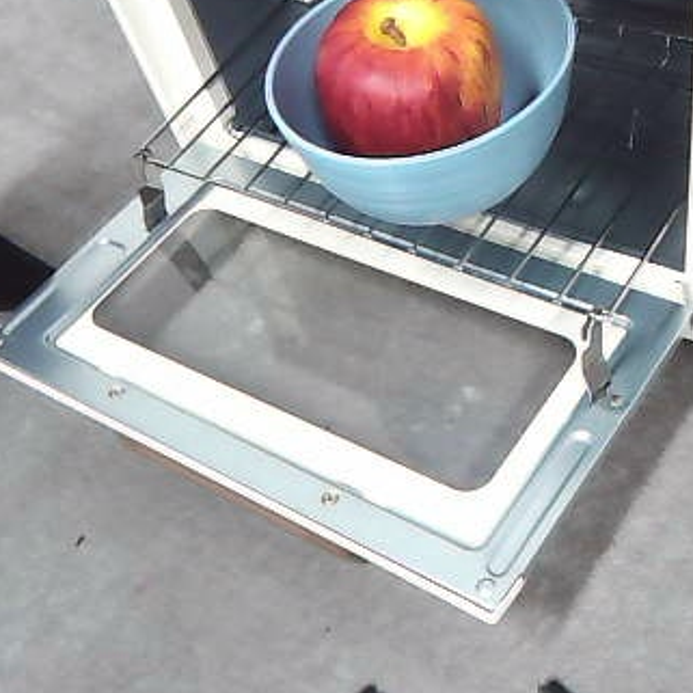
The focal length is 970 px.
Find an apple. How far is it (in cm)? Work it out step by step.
Position in the image: (409, 65)
Edges: (318, 86), (496, 51)
Apparent size = sqrt((496 - 318)**2 + (86 - 51)**2) = 181 px
Actual size ~ 6.8 cm
Distance = focal length * actual size / apparent size = 970 * 6.8 / 181 = 36.4 cm
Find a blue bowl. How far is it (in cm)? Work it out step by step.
Position in the image: (456, 182)
Edges: (266, 96), (566, 96)
Apparent size = 566 - 266 = 300 px
Actual size ~ 11.3 cm
Distance = focal length * actual size / apparent size = 970 * 11.3 / 300 = 36.5 cm
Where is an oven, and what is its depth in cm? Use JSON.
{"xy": [409, 389], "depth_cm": 46.2}
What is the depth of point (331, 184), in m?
0.379
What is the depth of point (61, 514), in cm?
45.1
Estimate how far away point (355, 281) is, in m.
0.506
